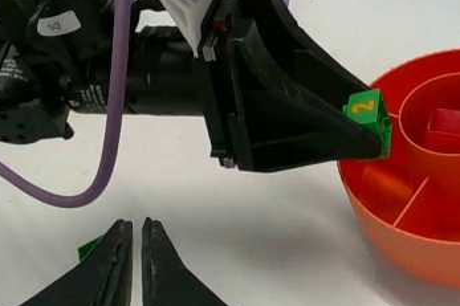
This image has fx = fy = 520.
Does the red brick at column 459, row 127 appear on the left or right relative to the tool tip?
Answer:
The red brick at column 459, row 127? right.
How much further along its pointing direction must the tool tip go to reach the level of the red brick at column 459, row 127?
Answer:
That'd be 13.4 centimetres.
